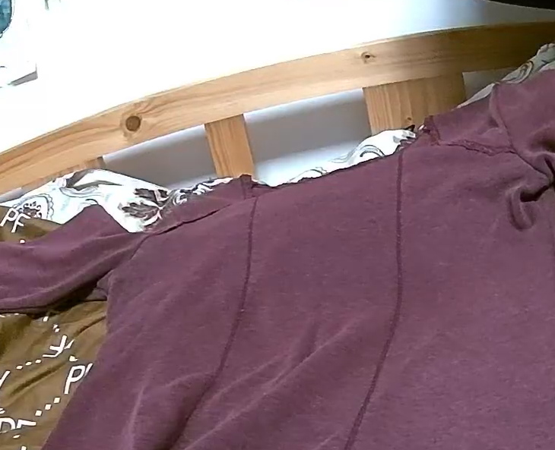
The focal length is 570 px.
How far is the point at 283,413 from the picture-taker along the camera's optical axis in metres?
0.295

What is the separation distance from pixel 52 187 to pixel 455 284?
0.528 metres

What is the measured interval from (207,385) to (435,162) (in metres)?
0.255

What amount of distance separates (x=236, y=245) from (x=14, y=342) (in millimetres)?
223

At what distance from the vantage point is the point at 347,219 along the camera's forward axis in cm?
45.0

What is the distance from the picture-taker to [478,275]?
35.0cm

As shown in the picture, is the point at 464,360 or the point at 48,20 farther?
the point at 48,20

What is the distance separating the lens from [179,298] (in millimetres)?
440

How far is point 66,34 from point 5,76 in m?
0.109

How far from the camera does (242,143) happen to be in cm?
68.3

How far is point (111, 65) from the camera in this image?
73.3 cm

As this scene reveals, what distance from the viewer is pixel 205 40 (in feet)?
2.354

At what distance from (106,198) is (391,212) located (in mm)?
372

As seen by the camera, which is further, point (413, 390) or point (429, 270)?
point (429, 270)

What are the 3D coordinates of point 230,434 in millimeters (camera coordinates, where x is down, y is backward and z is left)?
(110, -288, 27)

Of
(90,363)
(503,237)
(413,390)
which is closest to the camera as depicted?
(413,390)

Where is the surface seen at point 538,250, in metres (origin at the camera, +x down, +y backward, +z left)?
(0.011, -0.337, -0.165)

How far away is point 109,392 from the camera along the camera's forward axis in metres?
0.367

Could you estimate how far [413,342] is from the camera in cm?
31.3

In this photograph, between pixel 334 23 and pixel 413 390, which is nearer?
pixel 413 390

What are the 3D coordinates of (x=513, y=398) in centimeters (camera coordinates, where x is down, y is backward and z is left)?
(7.9, -24.0, -11.0)

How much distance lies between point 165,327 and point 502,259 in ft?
0.808

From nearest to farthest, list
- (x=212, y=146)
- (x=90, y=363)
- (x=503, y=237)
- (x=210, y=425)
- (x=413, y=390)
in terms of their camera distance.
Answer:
(x=413, y=390)
(x=210, y=425)
(x=503, y=237)
(x=90, y=363)
(x=212, y=146)
